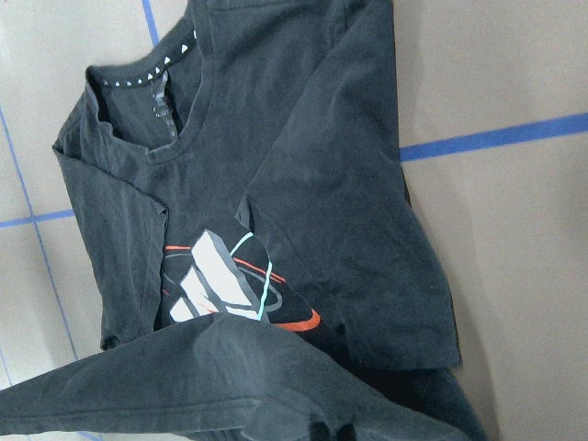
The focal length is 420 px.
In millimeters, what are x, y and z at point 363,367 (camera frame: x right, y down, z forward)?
(54, 118, 338)

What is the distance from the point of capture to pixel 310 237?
0.342m

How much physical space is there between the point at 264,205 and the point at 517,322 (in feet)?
0.680

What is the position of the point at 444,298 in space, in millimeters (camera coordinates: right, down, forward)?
(100, 53, 285)

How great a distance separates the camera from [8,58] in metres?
0.581

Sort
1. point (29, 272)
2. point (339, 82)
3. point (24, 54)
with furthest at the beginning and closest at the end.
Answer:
point (29, 272) → point (24, 54) → point (339, 82)

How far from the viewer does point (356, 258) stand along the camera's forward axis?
0.323 meters

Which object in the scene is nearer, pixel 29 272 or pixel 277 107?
pixel 277 107

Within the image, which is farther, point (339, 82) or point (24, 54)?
point (24, 54)

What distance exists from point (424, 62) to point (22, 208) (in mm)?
664

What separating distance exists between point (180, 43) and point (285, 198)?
170 millimetres

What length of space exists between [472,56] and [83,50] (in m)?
0.418

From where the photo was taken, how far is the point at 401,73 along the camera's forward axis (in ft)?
0.901

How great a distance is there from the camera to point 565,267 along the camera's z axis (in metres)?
0.245

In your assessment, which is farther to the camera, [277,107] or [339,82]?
[277,107]

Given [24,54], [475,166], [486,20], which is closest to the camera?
[486,20]

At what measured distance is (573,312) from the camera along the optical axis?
248mm

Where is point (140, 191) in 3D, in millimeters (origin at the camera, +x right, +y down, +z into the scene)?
(-171, -30, 468)

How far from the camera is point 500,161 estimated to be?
25.2 cm

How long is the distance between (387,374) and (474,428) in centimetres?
6.9

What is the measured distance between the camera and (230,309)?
0.426 meters

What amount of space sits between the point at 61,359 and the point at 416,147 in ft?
2.406

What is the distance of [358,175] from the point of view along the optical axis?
302 mm
